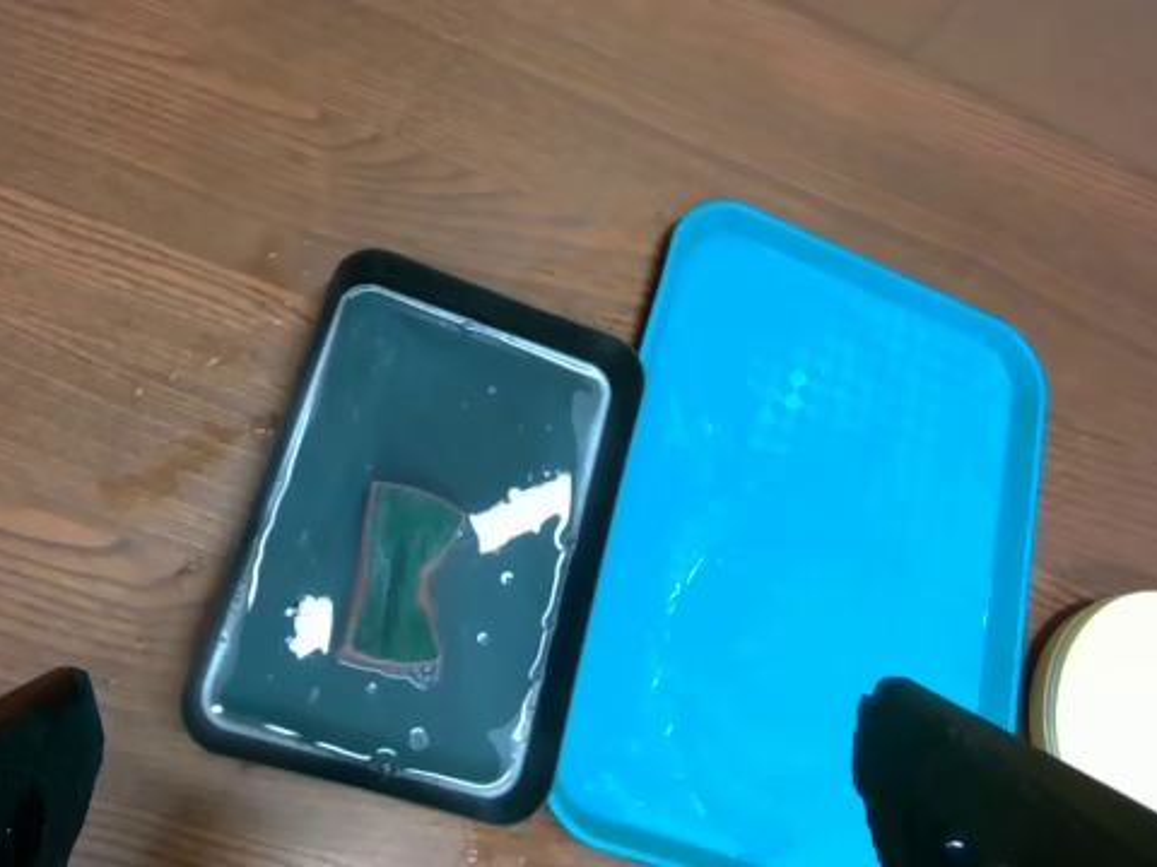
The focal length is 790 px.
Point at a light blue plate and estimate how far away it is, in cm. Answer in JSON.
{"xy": [823, 545], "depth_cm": 50.1}
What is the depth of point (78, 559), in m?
0.396
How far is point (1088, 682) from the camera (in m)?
0.518
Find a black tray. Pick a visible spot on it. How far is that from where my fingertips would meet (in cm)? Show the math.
Where the fingertips would meet: pixel (473, 712), depth ≈ 9.5 cm
Black tray: pixel (464, 405), depth ≈ 45.7 cm
Ahead = object depth − fingertip depth = 45.7 − 9.5 = 36.2 cm
Right of the fingertips ≈ -0.9 cm
Down from the fingertips ≈ -5.1 cm
Distance = √(ahead² + right² + down²) = √(36.2² + (-0.9)² + (-5.1)²) = 36.6 cm
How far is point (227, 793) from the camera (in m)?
0.388
